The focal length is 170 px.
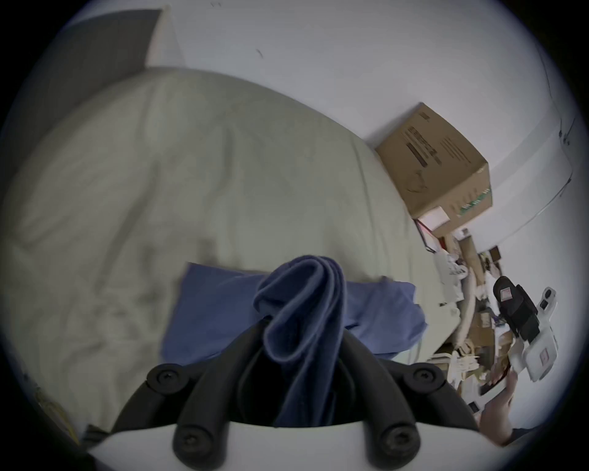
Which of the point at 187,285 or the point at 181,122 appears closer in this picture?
the point at 187,285

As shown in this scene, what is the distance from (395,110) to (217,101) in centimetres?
102.7

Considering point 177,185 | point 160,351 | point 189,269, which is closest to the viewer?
point 160,351

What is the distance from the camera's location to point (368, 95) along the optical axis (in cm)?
72.1

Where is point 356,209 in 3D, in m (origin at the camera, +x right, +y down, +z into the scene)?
(0.167, -0.072, 0.446)

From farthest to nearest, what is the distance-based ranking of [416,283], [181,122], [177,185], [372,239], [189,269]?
[416,283] → [372,239] → [181,122] → [177,185] → [189,269]

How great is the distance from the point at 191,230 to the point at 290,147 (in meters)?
0.346

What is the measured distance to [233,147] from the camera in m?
0.321

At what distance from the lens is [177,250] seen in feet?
0.610

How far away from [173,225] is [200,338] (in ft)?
0.473

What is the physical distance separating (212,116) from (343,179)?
0.406m

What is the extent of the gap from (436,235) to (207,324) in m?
1.293

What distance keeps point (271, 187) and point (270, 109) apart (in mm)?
402

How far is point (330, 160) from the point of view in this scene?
513 mm

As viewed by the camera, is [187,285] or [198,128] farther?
[198,128]

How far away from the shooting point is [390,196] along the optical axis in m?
0.680

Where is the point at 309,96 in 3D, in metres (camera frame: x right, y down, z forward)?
(0.079, -0.758, 0.748)

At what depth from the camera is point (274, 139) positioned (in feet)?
1.353

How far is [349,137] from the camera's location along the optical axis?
79.7 cm

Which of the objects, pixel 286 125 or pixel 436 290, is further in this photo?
pixel 436 290

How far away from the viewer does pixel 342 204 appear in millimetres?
418

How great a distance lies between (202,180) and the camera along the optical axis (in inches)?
9.81

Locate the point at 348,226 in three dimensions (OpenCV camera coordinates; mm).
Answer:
(123, -23, 388)
